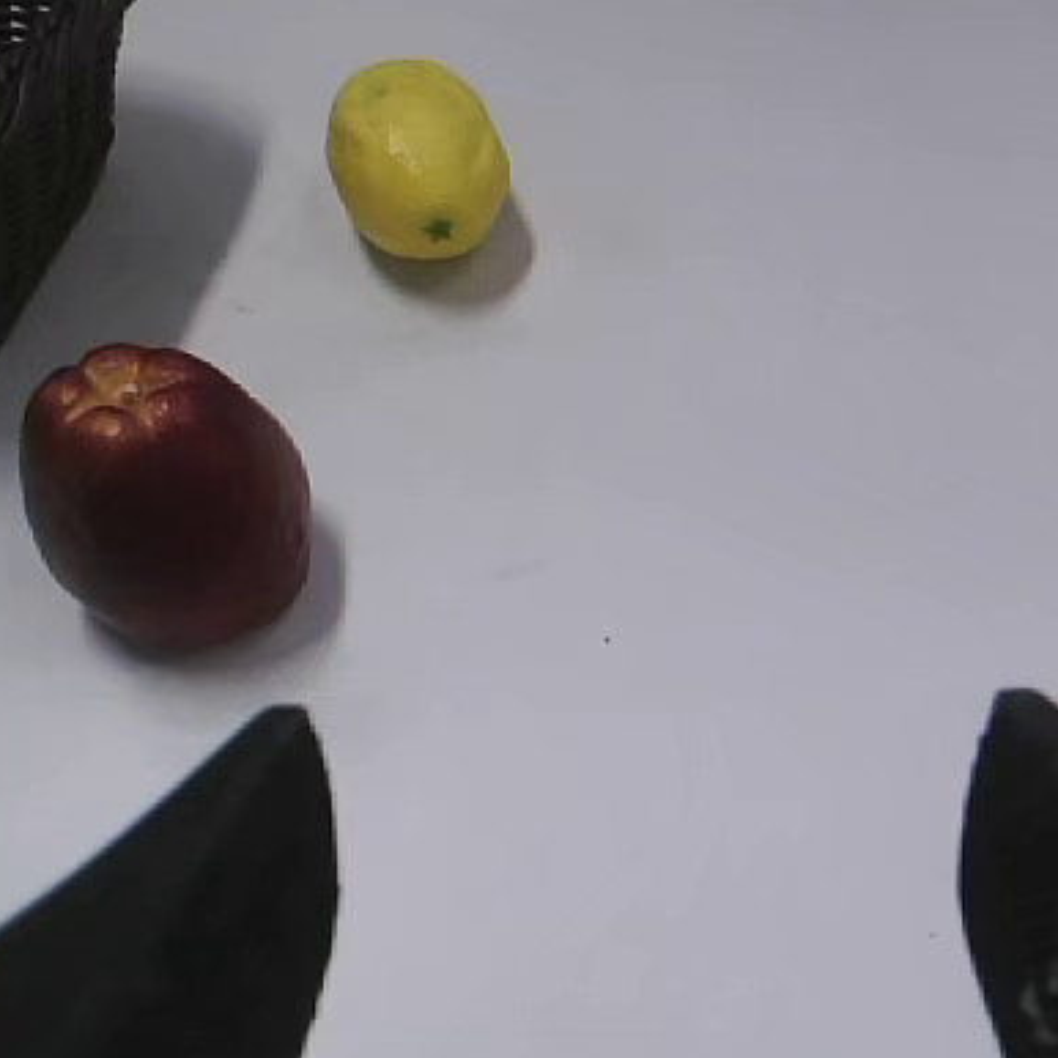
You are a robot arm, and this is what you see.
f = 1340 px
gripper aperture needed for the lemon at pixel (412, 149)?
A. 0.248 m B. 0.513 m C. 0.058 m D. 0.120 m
C
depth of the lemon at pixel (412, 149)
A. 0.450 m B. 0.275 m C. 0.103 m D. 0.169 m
A
